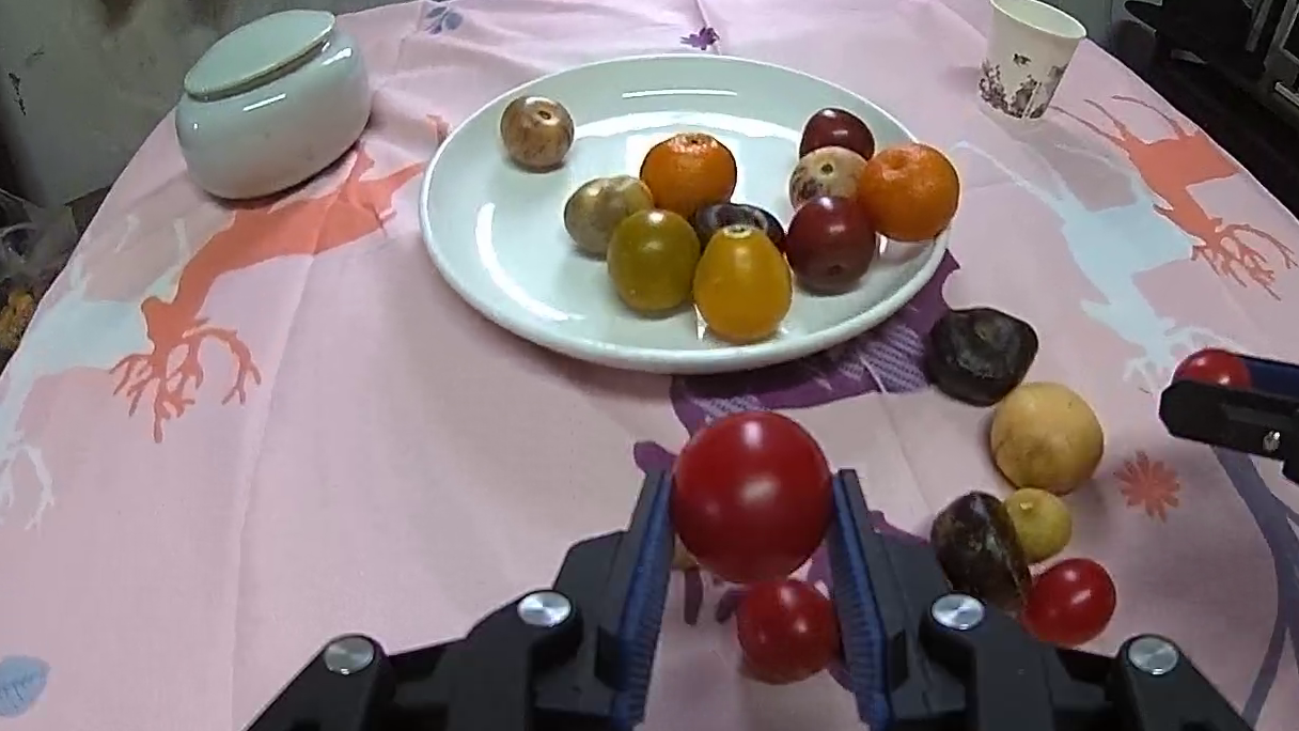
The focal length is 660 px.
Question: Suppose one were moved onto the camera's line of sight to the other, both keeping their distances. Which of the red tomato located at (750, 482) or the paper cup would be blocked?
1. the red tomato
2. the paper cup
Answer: 2.

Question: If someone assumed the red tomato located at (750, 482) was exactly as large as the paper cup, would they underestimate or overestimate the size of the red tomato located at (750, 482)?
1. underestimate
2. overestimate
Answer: 2.

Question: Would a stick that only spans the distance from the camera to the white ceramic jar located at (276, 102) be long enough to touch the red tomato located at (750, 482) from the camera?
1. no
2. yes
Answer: 2.

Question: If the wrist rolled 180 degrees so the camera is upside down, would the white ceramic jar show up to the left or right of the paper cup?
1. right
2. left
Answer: 1.

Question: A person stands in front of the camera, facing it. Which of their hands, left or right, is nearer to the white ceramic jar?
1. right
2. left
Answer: 1.

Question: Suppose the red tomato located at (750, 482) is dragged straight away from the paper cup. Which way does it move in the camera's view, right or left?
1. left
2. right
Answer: 1.

